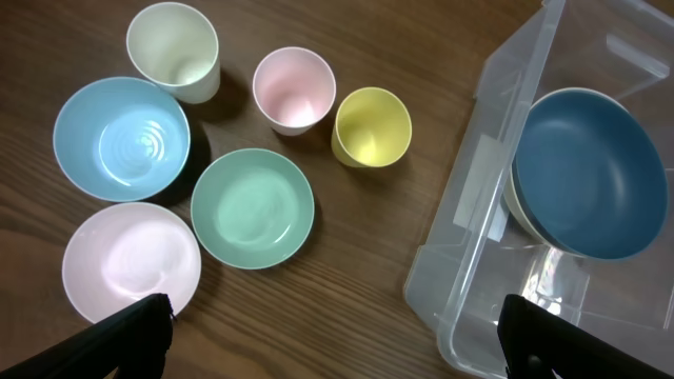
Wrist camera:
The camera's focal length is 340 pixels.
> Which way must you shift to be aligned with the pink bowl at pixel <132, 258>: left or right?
Left
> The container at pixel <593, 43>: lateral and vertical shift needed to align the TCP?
11.2 inches right / 2.1 inches up
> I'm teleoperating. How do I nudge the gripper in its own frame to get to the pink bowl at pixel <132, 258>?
8.4 inches left / 5.8 inches down / 8.4 inches forward
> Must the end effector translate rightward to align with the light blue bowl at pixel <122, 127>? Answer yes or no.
No
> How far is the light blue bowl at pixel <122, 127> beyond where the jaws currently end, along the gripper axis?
11.0 inches
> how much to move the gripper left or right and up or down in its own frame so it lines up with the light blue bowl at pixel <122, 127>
8.9 inches left / 1.0 inches down
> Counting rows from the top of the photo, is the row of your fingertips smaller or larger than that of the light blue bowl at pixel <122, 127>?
Larger
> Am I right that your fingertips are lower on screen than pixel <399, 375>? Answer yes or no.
No
